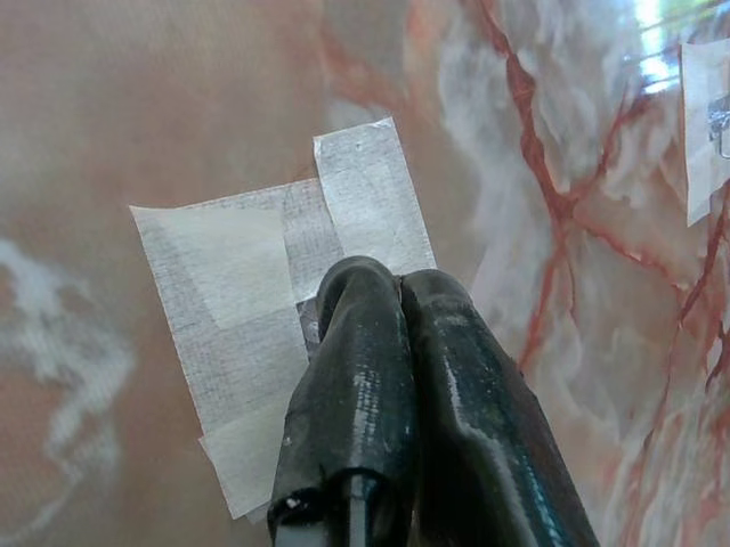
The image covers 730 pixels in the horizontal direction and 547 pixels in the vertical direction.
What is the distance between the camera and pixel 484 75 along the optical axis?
0.16 meters

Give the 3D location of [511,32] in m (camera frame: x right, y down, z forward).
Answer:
(0.057, -0.089, 0.168)

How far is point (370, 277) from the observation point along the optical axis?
3.80 inches

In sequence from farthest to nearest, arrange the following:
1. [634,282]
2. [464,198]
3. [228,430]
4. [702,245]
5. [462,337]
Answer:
[702,245] > [634,282] > [464,198] > [228,430] > [462,337]

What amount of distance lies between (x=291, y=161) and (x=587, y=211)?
0.15m

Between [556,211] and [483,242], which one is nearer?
[483,242]

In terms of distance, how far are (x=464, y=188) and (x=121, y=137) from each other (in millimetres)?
108

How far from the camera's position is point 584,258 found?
210 mm

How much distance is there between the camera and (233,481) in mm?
119

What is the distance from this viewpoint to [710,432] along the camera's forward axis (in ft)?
1.09

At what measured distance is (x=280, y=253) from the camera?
0.12 meters

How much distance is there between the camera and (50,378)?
0.311 ft

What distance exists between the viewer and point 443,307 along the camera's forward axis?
0.240ft

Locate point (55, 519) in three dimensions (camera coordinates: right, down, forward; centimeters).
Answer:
(-6.5, 5.3, 9.7)

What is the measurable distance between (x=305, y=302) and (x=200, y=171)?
44 millimetres

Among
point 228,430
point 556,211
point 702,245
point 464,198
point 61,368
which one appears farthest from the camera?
point 702,245

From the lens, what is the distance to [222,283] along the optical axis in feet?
0.37

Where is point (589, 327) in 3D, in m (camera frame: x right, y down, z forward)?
(0.112, 0.028, 0.219)

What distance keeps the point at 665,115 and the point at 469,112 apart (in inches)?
6.12

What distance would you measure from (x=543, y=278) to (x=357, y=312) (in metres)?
0.14

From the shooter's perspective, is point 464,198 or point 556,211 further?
point 556,211

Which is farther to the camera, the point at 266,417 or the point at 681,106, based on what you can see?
the point at 681,106

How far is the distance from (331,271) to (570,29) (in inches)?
6.23
